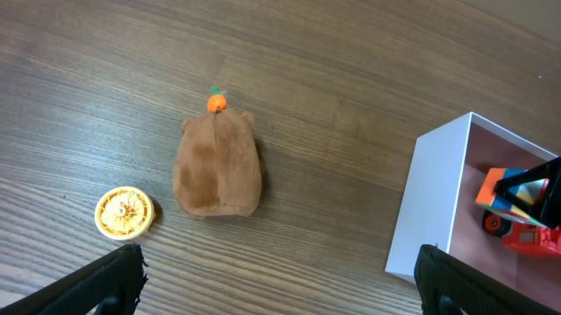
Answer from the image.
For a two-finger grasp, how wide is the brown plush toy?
7.2 cm
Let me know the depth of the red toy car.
33.0 cm
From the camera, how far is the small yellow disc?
27.1 cm
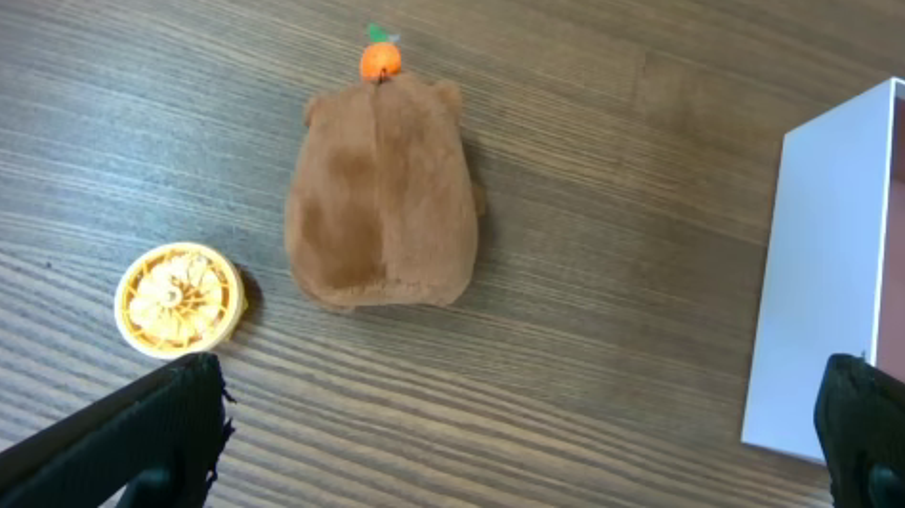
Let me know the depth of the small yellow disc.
27.1 cm
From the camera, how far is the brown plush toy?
25.1 cm
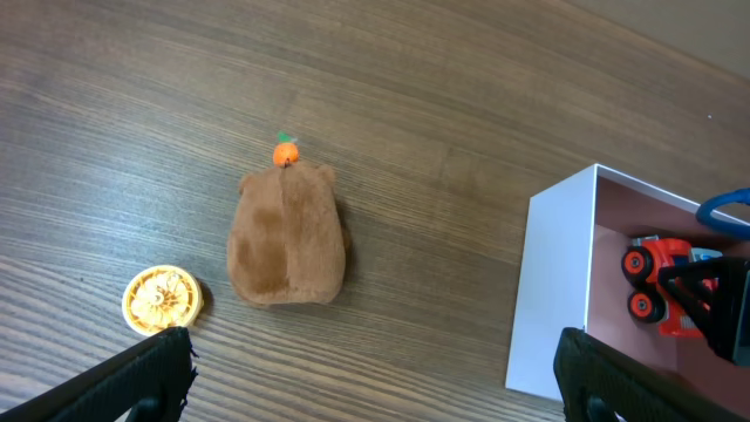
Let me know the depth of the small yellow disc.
27.2 cm
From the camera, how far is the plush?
25.2 cm
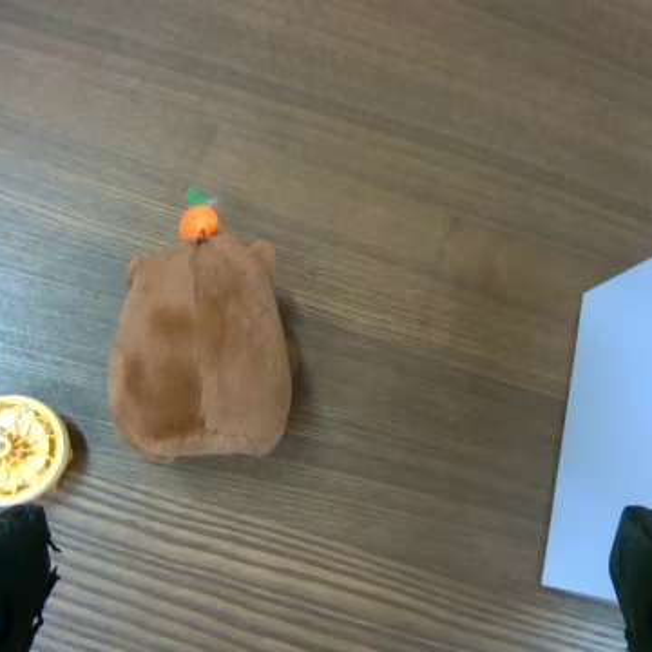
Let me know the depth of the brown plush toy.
25.1 cm
